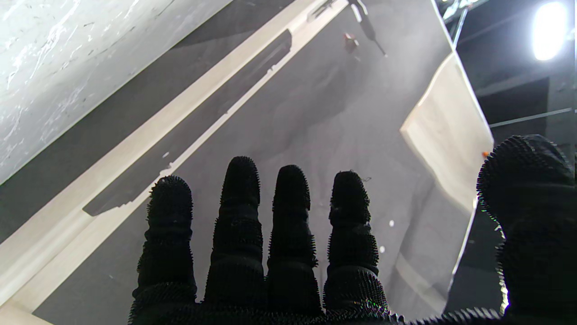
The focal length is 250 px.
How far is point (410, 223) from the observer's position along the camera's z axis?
0.837 metres

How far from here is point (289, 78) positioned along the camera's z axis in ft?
2.062

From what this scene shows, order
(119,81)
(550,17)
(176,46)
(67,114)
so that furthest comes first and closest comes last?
(550,17) → (176,46) → (119,81) → (67,114)

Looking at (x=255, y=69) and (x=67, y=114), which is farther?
(x=255, y=69)

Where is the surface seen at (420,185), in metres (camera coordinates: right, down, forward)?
(0.489, 0.071, 0.883)

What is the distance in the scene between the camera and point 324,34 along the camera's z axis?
27.42 inches

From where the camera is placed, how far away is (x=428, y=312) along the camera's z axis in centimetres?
84.6

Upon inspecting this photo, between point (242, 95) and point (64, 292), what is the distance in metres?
0.470

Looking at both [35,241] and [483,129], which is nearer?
[35,241]

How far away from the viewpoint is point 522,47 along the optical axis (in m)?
2.721

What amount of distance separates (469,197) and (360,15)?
0.875 metres

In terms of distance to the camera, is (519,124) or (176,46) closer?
(176,46)

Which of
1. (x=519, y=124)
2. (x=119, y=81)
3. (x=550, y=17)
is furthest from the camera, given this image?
(x=519, y=124)

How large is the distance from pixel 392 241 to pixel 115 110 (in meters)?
0.807

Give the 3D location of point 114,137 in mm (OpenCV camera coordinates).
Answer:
(-296, -49, 425)

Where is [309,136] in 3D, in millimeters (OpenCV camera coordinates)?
(66, -77, 651)

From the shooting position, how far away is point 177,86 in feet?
1.590

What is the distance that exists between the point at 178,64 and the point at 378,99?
0.601 metres

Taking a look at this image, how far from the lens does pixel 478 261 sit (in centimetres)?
136.6

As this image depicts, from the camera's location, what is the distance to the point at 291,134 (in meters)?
0.623

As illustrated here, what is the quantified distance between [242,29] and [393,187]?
2.096 ft

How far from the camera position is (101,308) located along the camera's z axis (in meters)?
0.400

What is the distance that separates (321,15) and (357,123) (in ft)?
1.056
